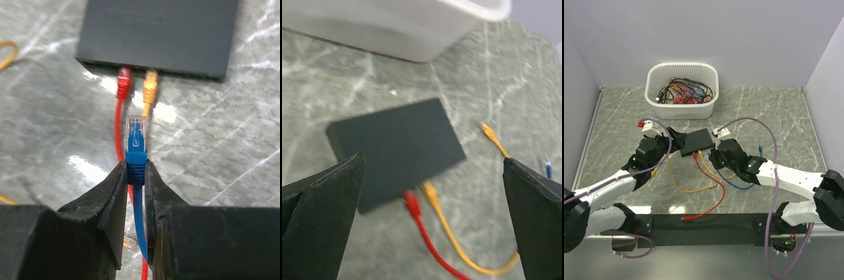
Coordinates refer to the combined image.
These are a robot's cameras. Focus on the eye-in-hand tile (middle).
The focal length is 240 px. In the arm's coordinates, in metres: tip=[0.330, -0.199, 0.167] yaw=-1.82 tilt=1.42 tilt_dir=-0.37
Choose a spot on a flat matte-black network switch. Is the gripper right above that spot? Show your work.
Flat matte-black network switch: pixel (398, 147)
Where the gripper would land: (352, 203)
Offset right in the picture ≈ 0.032 m
Offset up in the picture ≈ 0.065 m
Picture right, in the arm's axes = (cos(yaw), sin(yaw)) = (cos(-1.82), sin(-1.82)) = (-0.247, -0.969)
Picture up, in the arm's axes = (-sin(yaw), cos(yaw)) = (0.969, -0.247)
Move = offset right × picture right + offset up × picture up = 0.032 × (-0.247, -0.969) + 0.065 × (0.969, -0.247) = (0.055, -0.047) m
New position = tip + move = (0.330, -0.199) + (0.055, -0.047) = (0.385, -0.246) m
Length of the move = √(0.055² + (-0.047)²) = 0.072 m
Lined up (within 0.02 m)? 0.072 ≥ 0.02, so no
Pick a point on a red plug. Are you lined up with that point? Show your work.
Red plug: pixel (410, 201)
Where the gripper would land: (352, 203)
Offset right in the picture ≈ 0.059 m
Offset up in the picture ≈ 0.008 m
Picture right, in the arm's axes = (cos(yaw), sin(yaw)) = (cos(-1.82), sin(-1.82)) = (-0.247, -0.969)
Picture up, in the arm's axes = (-sin(yaw), cos(yaw)) = (0.969, -0.247)
Move = offset right × picture right + offset up × picture up = 0.059 × (-0.247, -0.969) + 0.008 × (0.969, -0.247) = (-0.007, -0.059) m
New position = tip + move = (0.330, -0.199) + (-0.007, -0.059) = (0.323, -0.258) m
Length of the move = √((-0.007)² + (-0.059)²) = 0.059 m
Lined up (within 0.02 m)? 0.059 ≥ 0.02, so no
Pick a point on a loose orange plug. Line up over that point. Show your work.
Loose orange plug: pixel (486, 130)
Where the gripper would land: (352, 203)
Offset right in the picture ≈ 0.196 m
Offset up in the picture ≈ 0.147 m
Picture right, in the arm's axes = (cos(yaw), sin(yaw)) = (cos(-1.82), sin(-1.82)) = (-0.247, -0.969)
Picture up, in the arm's axes = (-sin(yaw), cos(yaw)) = (0.969, -0.247)
Move = offset right × picture right + offset up × picture up = 0.196 × (-0.247, -0.969) + 0.147 × (0.969, -0.247) = (0.094, -0.226) m
New position = tip + move = (0.330, -0.199) + (0.094, -0.226) = (0.424, -0.425) m
Length of the move = √(0.094² + (-0.226)²) = 0.245 m
Lined up before moving (within 0.02 m)? 0.245 ≥ 0.02, so no
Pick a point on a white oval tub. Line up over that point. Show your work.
White oval tub: pixel (388, 20)
Where the gripper would land: (352, 203)
Offset right in the picture ≈ -0.024 m (measured in the arm's xy plane; from this camera angle, the point appears right of the landing spot)
Offset up in the picture ≈ 0.183 m
Picture right, in the arm's axes = (cos(yaw), sin(yaw)) = (cos(-1.82), sin(-1.82)) = (-0.247, -0.969)
Picture up, in the arm's axes = (-sin(yaw), cos(yaw)) = (0.969, -0.247)
Move = offset right × picture right + offset up × picture up = -0.024 × (-0.247, -0.969) + 0.183 × (0.969, -0.247) = (0.183, -0.022) m
New position = tip + move = (0.330, -0.199) + (0.183, -0.022) = (0.513, -0.221) m
Length of the move = √(0.183² + (-0.022)²) = 0.184 m
Lined up before moving (within 0.02 m)? 0.184 ≥ 0.02, so no
